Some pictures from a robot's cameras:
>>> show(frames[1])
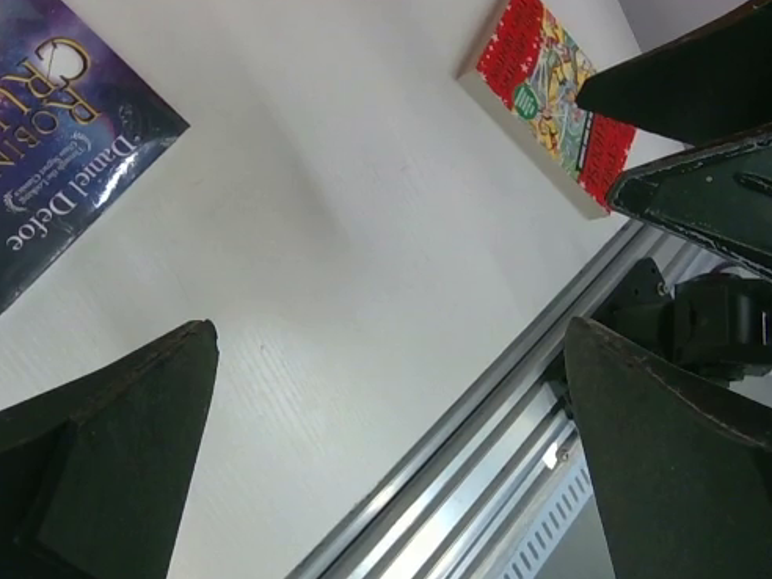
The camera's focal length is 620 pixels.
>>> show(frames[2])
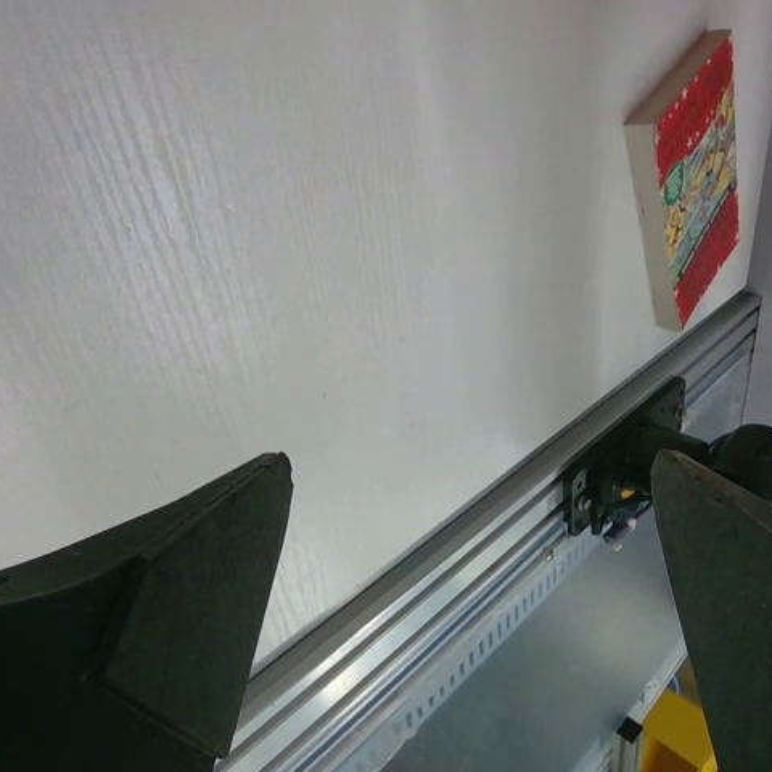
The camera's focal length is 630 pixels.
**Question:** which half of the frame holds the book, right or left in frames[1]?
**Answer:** left

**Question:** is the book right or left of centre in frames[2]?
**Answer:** right

